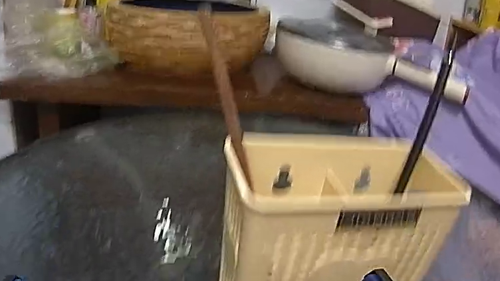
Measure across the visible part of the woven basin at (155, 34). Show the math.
Real size: about 35.6 cm
Edge pixels: (105, 31), (264, 42)
Size in pixels = sqrt((264 - 105)^2 + (42 - 31)^2) = 159 px
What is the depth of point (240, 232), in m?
0.21
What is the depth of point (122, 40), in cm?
84.6
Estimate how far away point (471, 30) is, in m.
1.07
